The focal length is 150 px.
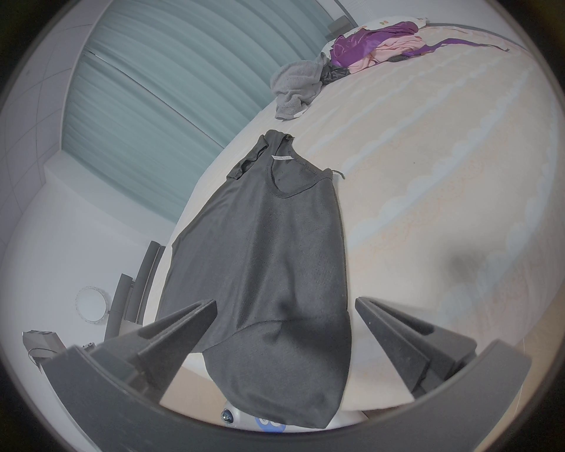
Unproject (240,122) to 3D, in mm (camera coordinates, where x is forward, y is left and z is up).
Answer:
(1326, 420, 1049)

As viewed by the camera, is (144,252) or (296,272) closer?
(296,272)

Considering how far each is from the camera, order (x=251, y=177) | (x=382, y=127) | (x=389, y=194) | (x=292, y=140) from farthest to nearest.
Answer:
(x=251, y=177)
(x=292, y=140)
(x=382, y=127)
(x=389, y=194)

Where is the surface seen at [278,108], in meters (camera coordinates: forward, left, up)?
(0.361, 0.009, 0.329)

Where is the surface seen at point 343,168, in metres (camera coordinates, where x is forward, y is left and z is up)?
(0.154, -0.067, 0.063)

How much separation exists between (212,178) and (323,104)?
0.618 metres

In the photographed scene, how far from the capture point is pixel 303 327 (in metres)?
0.096

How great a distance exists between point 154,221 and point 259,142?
8.448 ft

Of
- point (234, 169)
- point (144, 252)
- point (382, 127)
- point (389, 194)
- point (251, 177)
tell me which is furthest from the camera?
point (144, 252)

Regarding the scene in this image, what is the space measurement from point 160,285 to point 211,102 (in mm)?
1570

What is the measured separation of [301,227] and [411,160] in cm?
12.0

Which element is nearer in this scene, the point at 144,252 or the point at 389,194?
the point at 389,194

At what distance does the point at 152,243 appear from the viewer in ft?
6.202

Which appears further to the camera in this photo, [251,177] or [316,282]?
[251,177]

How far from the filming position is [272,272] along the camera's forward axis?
0.145 meters

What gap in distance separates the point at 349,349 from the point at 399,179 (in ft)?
0.430

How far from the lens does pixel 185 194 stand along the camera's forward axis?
1906mm

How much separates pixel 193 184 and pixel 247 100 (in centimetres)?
122.7

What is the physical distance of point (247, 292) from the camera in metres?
0.148

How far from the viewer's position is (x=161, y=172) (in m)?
1.582

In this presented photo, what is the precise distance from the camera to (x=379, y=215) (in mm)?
104

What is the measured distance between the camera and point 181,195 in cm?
190.6

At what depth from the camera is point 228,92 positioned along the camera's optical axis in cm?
109.0
